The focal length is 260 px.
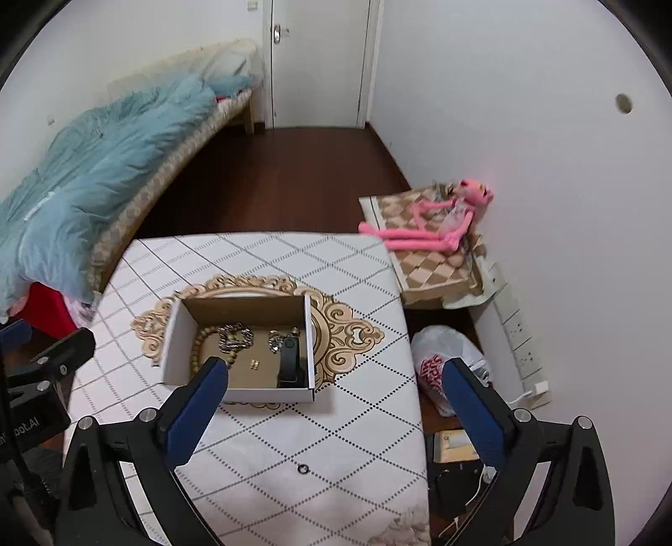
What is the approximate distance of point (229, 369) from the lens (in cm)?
31.5

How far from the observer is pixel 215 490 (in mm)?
213

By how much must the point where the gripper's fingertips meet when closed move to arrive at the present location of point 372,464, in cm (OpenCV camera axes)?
(4.5, 17.7, 12.5)

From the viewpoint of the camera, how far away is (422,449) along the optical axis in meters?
0.266

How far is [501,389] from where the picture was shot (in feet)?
2.013

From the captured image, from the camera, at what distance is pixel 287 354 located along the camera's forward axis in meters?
0.283

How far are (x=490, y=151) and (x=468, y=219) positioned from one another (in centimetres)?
24.2

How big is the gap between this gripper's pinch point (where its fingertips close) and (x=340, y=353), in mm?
223

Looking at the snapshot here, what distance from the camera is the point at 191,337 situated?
1.062ft

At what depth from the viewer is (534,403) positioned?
461 mm

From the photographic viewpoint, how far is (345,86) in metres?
1.768

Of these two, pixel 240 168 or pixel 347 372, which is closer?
pixel 347 372

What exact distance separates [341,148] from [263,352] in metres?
1.841

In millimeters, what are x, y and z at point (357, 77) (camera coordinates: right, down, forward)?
(203, -1799, 1692)

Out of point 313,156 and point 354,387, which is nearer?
point 354,387

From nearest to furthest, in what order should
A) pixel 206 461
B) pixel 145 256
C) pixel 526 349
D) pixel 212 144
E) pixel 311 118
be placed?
pixel 206 461, pixel 145 256, pixel 526 349, pixel 212 144, pixel 311 118

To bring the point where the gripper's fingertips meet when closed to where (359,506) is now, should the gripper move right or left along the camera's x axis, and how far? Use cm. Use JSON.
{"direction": "right", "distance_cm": 2.8}

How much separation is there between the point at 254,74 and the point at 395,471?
7.879 feet

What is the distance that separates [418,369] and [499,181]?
603 millimetres

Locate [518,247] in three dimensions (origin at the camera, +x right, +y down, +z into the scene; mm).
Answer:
(499, -104, 568)

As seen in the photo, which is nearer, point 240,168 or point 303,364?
point 303,364

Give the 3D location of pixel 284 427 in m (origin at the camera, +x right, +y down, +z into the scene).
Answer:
(-0.060, 0.172, 0.278)

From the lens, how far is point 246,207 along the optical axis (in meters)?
1.242

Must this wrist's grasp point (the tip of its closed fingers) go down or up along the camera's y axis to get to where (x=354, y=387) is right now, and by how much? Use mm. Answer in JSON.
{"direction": "down", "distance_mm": 95}

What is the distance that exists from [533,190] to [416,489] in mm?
679

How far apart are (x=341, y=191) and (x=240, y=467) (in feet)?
4.489

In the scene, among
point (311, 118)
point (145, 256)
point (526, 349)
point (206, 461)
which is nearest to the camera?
point (206, 461)
